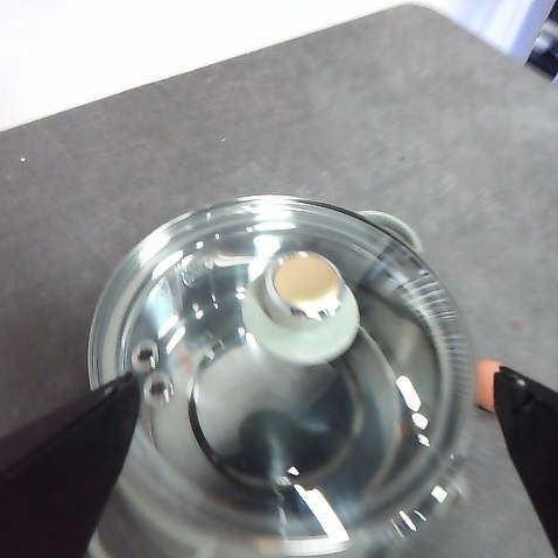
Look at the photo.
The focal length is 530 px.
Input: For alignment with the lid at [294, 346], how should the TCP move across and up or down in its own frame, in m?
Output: left: 0.013 m; down: 0.065 m
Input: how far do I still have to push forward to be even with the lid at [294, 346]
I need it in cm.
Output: 14.6 cm
